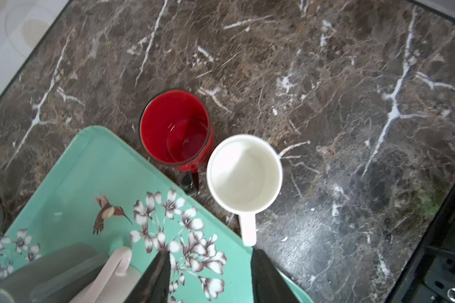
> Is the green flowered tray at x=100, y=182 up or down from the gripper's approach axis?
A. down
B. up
A. down
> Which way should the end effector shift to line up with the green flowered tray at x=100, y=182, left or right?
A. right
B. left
B. left
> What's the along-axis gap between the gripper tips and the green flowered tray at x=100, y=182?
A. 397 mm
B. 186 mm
B. 186 mm
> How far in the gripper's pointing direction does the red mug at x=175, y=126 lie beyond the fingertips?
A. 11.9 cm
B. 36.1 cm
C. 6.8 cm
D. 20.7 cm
D. 20.7 cm
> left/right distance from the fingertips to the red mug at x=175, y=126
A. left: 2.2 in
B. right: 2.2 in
A. left: 2.2 in
